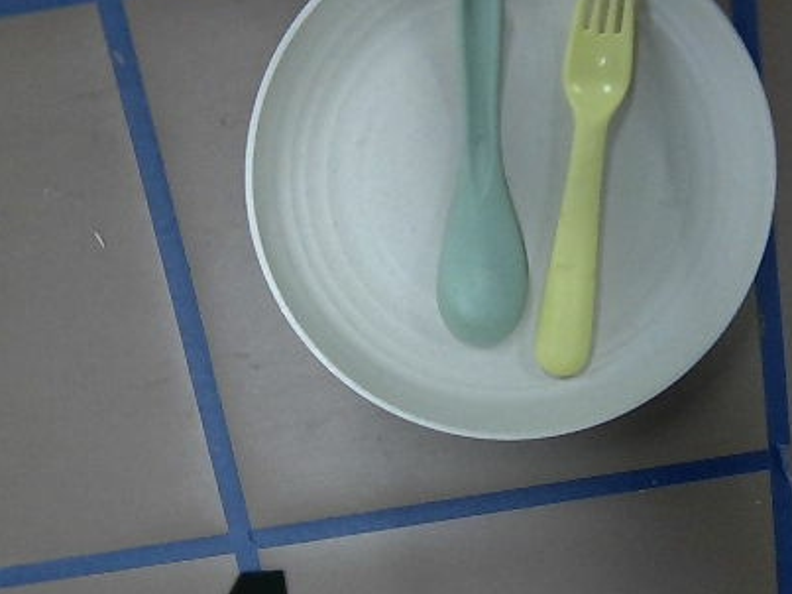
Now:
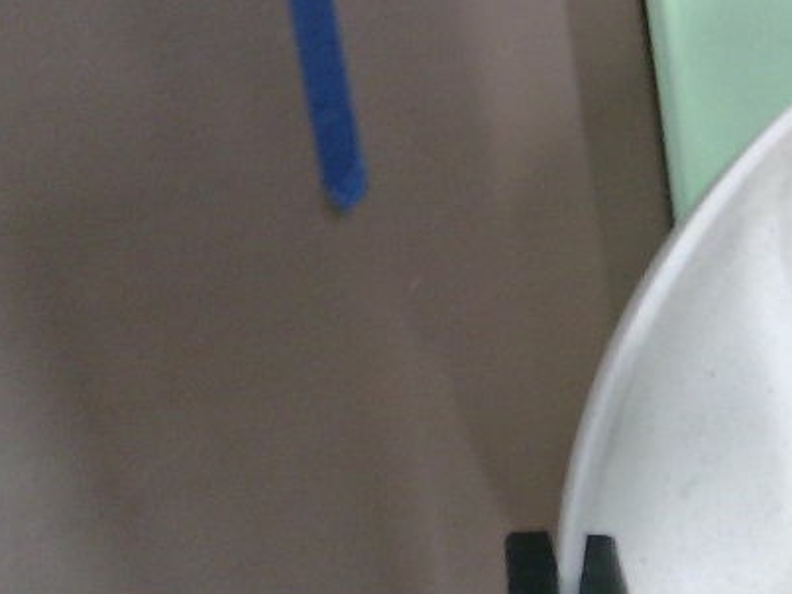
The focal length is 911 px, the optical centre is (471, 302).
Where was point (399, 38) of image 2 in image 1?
out of view
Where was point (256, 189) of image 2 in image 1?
out of view
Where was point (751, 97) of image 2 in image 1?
out of view
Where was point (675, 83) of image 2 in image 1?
out of view
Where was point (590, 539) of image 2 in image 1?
on the gripper
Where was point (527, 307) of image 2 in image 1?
out of view
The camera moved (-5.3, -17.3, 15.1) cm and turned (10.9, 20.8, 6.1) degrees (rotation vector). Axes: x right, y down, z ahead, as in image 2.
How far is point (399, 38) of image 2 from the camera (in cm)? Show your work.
Match in image 1: out of view, so can't triangulate
Depth by eye ≈ 21.1 cm
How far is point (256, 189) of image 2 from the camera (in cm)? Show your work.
Match in image 1: out of view, so can't triangulate
Depth by eye ≈ 19.9 cm
